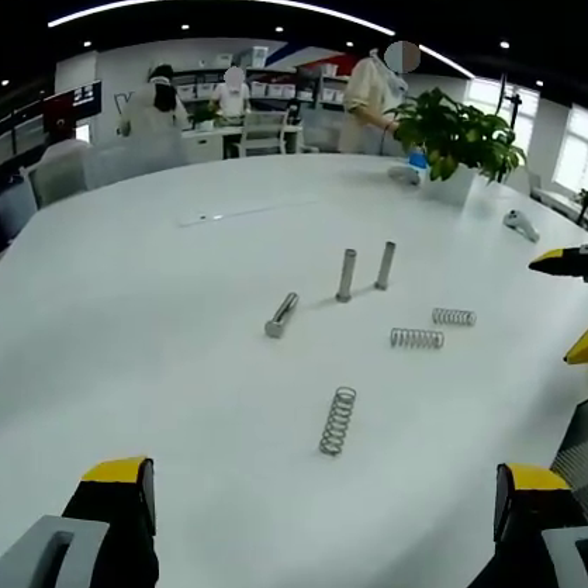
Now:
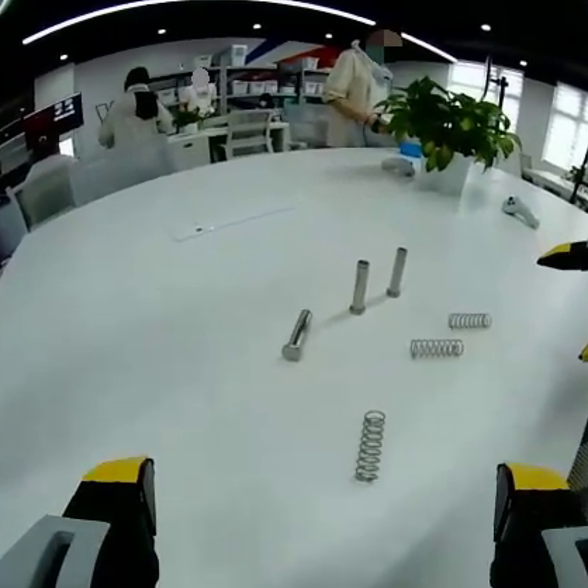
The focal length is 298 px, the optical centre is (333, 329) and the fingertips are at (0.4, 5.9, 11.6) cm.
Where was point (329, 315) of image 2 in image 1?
[315, 300]
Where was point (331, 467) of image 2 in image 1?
[298, 438]
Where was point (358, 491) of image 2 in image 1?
[326, 469]
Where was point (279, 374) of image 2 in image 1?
[260, 349]
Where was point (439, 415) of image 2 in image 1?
[412, 401]
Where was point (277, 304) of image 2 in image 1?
[269, 291]
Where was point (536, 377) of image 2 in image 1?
[518, 377]
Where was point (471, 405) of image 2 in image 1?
[447, 396]
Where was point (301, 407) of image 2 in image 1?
[277, 380]
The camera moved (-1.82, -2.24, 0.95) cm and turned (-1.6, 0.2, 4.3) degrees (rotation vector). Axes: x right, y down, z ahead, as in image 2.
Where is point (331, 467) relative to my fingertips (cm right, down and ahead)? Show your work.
Match in image 1: (298, 438)
Lens distortion: too large to triangulate
Estimated depth ≈ 19.0 cm
Right of the camera ≈ -0.2 cm
Down from the camera ≈ 9.6 cm
From the fingertips = (right, down, depth) - fingertips = (-0.2, 9.6, 19.0) - (0.4, 5.9, 11.6) = (-0.6, 3.7, 7.4) cm
Is that point where the fingertips would close? no
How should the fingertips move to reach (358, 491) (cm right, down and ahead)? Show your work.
Match in image 1: (326, 469)
Lens distortion: too large to triangulate
Estimated depth ≈ 17.7 cm
Right of the camera ≈ 1.6 cm
Down from the camera ≈ 10.8 cm
From the fingertips = (right, down, depth) - fingertips = (1.6, 10.8, 17.7) - (0.4, 5.9, 11.6) = (1.2, 4.9, 6.1) cm
Is that point where the fingertips would close? no
